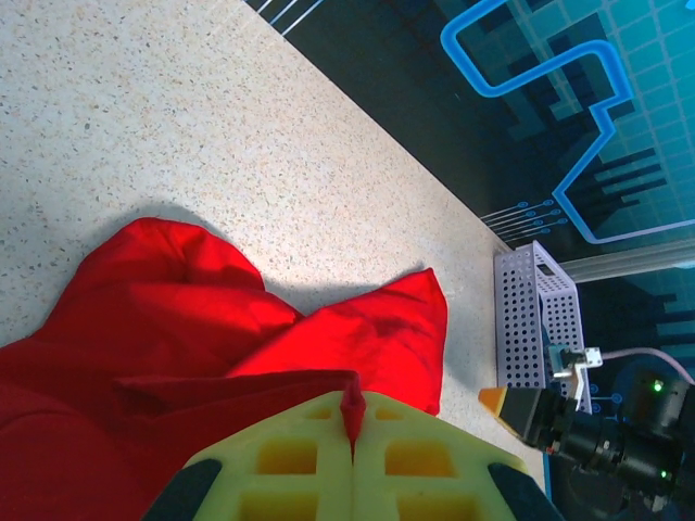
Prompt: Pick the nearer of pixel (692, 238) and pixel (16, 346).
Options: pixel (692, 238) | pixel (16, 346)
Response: pixel (16, 346)

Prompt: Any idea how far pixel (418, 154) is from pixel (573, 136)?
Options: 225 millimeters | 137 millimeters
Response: 225 millimeters

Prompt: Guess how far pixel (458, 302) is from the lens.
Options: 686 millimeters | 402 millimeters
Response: 686 millimeters

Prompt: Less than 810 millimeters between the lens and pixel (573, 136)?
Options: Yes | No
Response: Yes

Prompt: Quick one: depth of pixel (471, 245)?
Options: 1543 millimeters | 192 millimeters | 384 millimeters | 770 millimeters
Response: 770 millimeters

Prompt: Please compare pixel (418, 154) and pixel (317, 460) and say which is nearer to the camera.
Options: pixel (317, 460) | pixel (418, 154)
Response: pixel (317, 460)

